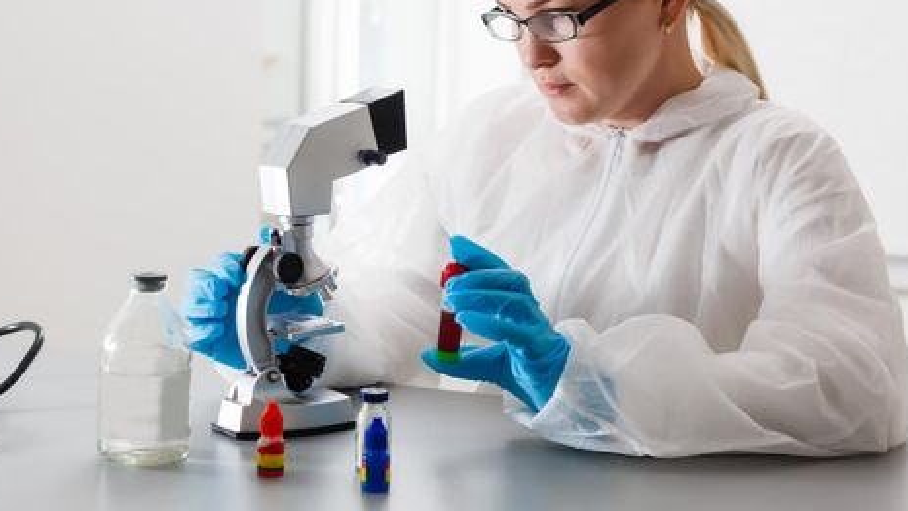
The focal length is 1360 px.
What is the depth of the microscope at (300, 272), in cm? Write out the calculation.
Endpoints: (355, 94), (291, 433)
True span ~ 37.7 cm
Span in the image = sqrt((355 - 291)**2 + (433 - 94)**2) = 345 px
Distance from the camera = focal length * true span / span in the image = 1360 * 37.7 / 345 = 148.6 cm
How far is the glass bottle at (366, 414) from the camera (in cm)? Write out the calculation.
Endpoints: (361, 388), (361, 471)
True span ~ 8.0 cm
Span in the image = 471 - 388 = 83 px
Distance from the camera = focal length * true span / span in the image = 1360 * 8.0 / 83 = 131.1 cm
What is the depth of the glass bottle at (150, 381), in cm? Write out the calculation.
Endpoints: (147, 272), (143, 467)
True span ~ 20.1 cm
Span in the image = sqrt((147 - 143)**2 + (467 - 272)**2) = 195 px
Distance from the camera = focal length * true span / span in the image = 1360 * 20.1 / 195 = 140.2 cm
